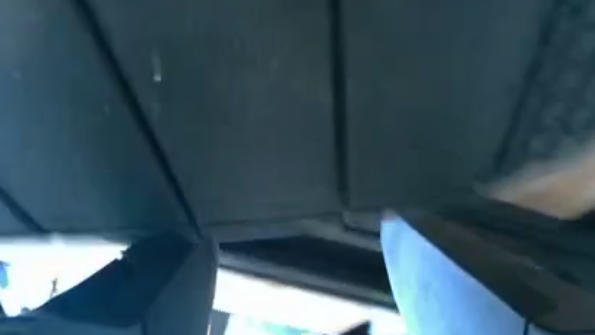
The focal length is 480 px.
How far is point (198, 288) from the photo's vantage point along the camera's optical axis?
0.277ft

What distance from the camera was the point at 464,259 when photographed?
3.05 inches

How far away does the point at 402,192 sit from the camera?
3.23 inches

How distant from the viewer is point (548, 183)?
0.18 m

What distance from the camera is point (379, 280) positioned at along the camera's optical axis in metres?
0.23

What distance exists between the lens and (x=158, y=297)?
63 millimetres

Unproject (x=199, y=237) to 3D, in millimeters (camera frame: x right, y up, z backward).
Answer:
(-18, -13, -87)

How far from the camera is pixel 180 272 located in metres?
0.07

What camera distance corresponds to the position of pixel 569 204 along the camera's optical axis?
0.19 meters

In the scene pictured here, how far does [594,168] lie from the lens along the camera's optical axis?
175 millimetres

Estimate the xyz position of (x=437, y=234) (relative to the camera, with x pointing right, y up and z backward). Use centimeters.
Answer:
(2.5, -1.2, -8.7)
